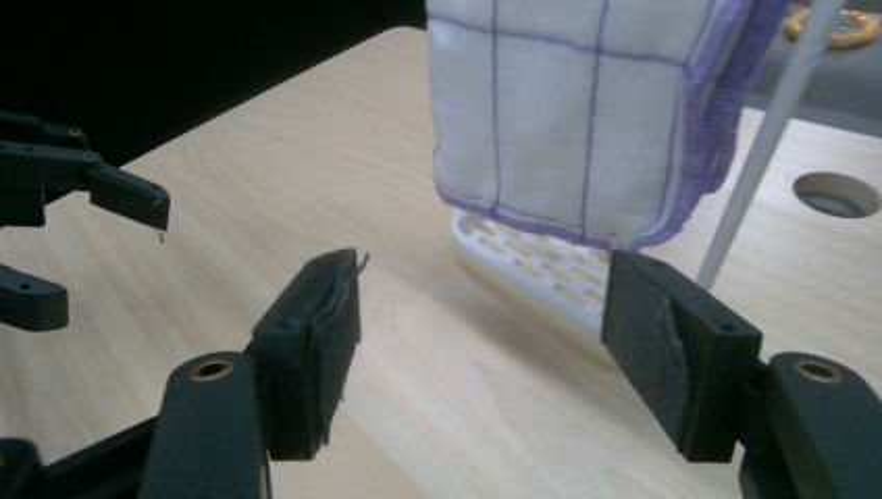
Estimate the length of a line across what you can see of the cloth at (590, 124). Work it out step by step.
Real span: about 12.3 cm
Endpoints: (435, 124), (735, 124)
Span in the image = 735 - 435 = 300 px
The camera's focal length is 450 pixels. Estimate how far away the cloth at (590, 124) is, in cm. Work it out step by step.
Distance = focal length * real span / span in the image = 450 * 12.3 / 300 = 18.4 cm
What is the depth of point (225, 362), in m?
0.065
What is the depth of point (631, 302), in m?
0.089
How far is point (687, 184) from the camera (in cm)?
16.8
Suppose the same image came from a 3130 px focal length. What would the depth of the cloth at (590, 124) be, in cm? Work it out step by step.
Distance = focal length * real span / span in the image = 3130 * 12.3 / 300 = 128.3 cm
